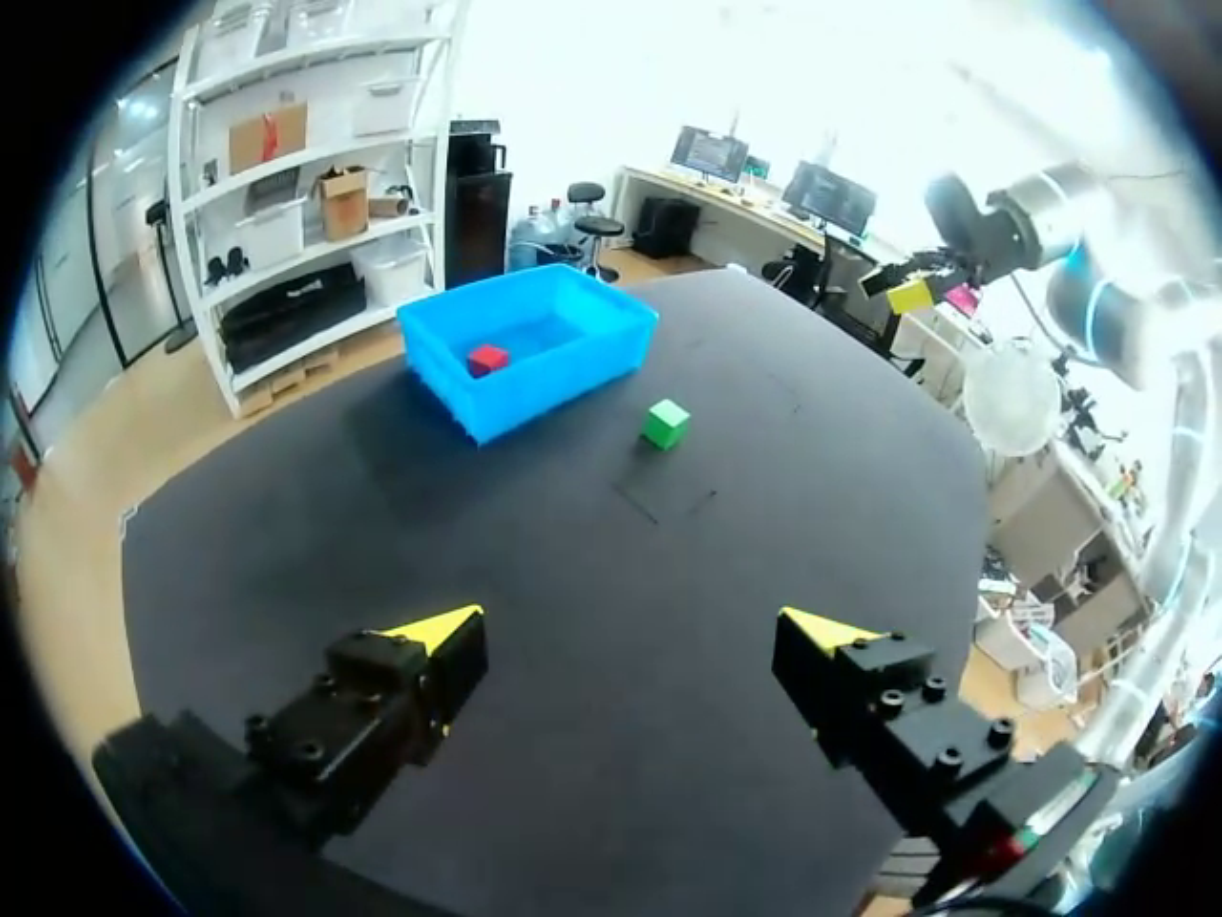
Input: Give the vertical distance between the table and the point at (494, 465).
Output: 0.0 centimeters
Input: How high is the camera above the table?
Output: 25.4 centimeters
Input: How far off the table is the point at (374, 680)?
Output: 17.0 centimeters
